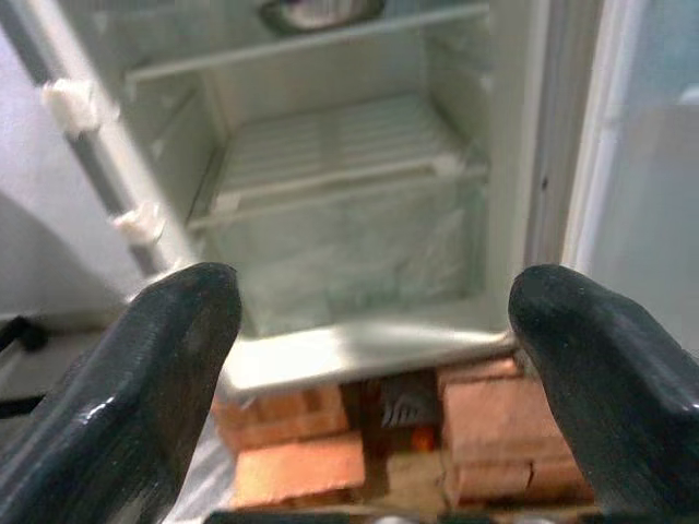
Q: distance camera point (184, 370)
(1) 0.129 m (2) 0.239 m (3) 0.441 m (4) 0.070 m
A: (4) 0.070 m
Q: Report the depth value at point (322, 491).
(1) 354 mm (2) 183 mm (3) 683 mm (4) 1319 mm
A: (3) 683 mm
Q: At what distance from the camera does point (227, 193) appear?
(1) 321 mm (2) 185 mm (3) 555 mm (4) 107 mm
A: (3) 555 mm
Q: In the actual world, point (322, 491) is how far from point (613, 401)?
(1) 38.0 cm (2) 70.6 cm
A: (2) 70.6 cm
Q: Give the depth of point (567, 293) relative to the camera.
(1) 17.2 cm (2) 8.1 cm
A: (2) 8.1 cm
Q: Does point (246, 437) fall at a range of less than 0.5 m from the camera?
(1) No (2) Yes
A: (1) No
